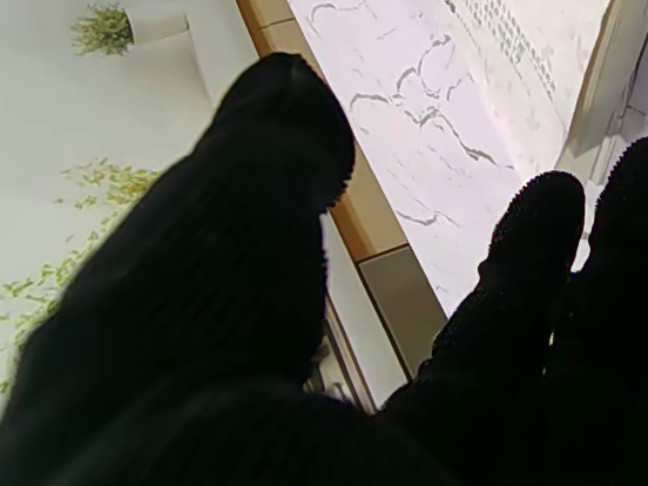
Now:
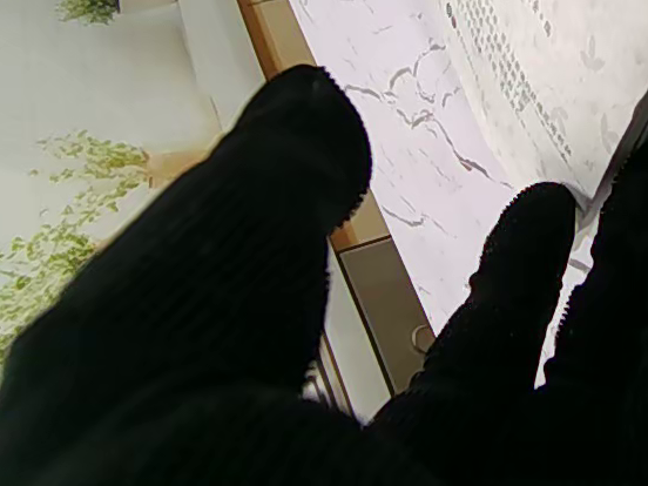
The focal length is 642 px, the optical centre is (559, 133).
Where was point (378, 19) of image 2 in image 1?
[382, 24]
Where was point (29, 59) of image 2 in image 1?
[49, 93]
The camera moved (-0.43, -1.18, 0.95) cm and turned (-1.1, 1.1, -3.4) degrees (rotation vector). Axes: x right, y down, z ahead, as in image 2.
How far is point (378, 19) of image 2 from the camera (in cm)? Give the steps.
Match in image 1: (382, 24)
Lens distortion: small
Corrected for the turn = (382, 24) rotated by (1.1, -1.1, 3.4) degrees = (375, 0)
Shift in y = 0 − 19 = -19 px
Pixels from centre = 0 − 133 = -133 px
Depth = (focal length × move down − pixels from centre × move ahead) ÷ shift = (642 × (-1.18) − (-133) × 0.95) ÷ (-19) = (-757.56 − (-126.35)) ÷ (-19) = -631.21 ÷ (-19) = 33.2 cm
